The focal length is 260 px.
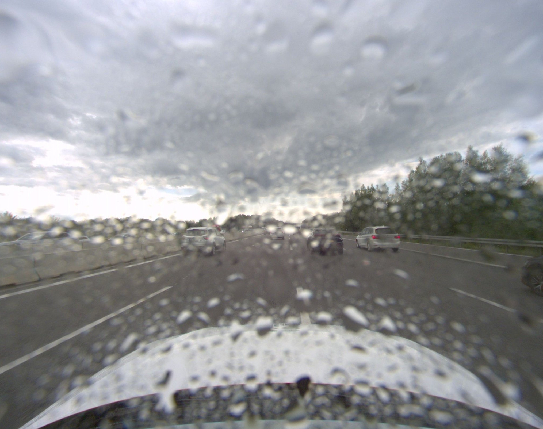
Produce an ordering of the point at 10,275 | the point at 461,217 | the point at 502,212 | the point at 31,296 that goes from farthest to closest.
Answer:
the point at 461,217 → the point at 502,212 → the point at 10,275 → the point at 31,296

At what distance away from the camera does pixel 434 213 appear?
27.4 meters

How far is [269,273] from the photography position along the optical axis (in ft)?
28.9

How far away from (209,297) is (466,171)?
27.7 m

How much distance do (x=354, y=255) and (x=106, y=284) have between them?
11508mm

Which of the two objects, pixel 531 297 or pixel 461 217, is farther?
pixel 461 217

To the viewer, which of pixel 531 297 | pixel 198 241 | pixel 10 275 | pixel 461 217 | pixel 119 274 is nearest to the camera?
pixel 531 297

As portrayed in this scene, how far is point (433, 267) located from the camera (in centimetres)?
970

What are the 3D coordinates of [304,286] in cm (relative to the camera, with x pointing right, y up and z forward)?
(86, -188, 670)

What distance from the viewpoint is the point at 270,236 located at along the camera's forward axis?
34.0m

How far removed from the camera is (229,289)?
21.7 feet

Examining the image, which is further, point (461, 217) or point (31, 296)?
point (461, 217)

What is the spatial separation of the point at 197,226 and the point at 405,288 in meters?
9.83

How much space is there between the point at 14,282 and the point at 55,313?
4250 mm

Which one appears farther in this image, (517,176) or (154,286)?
(517,176)

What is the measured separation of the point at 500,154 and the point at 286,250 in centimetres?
2181

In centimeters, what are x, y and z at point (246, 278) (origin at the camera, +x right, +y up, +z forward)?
(-78, -198, 798)

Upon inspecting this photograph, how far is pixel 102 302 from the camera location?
18.3ft

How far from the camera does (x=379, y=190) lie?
165 feet

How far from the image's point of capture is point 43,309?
5187mm

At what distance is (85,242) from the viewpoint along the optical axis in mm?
16141

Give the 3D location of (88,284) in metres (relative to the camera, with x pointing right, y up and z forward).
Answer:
(-5.30, -2.03, 7.53)

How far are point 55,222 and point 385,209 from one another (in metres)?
81.5
